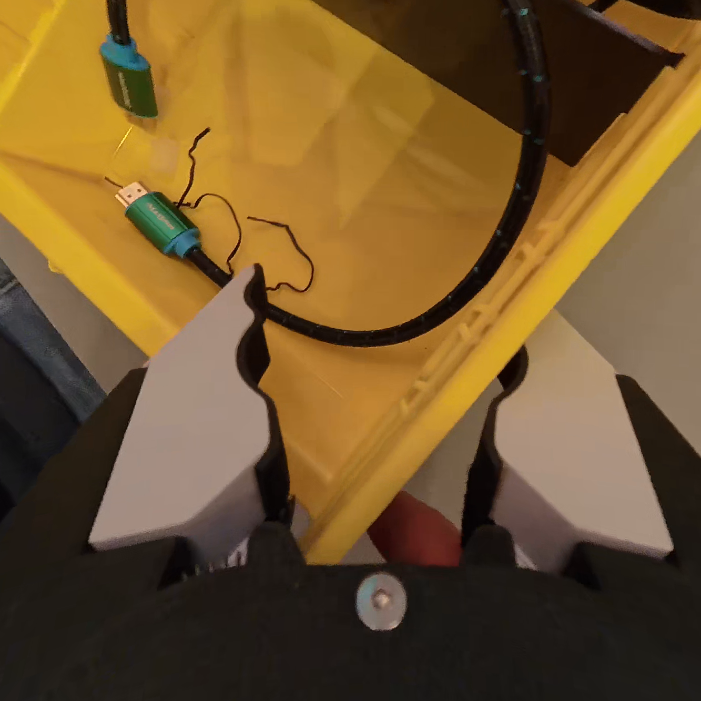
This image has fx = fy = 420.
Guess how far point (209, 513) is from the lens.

~2.6 in

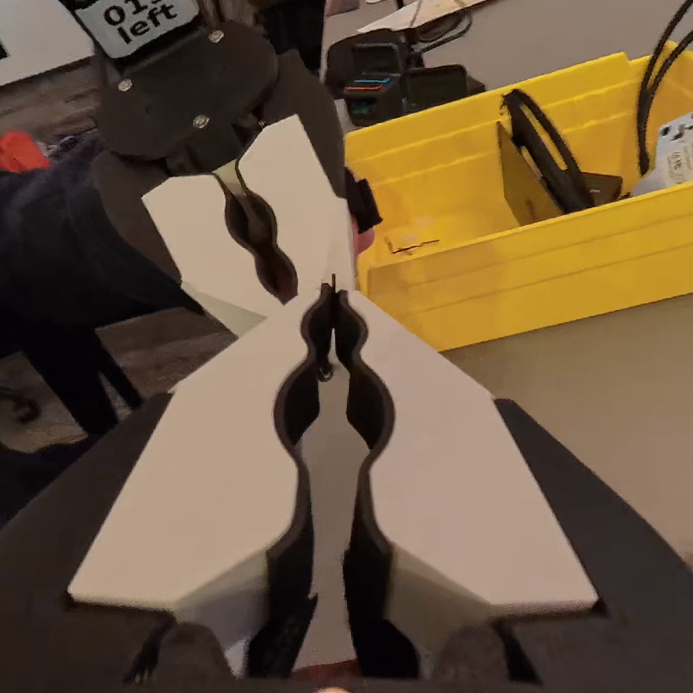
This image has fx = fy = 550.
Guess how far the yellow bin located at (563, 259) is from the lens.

~14.3 in

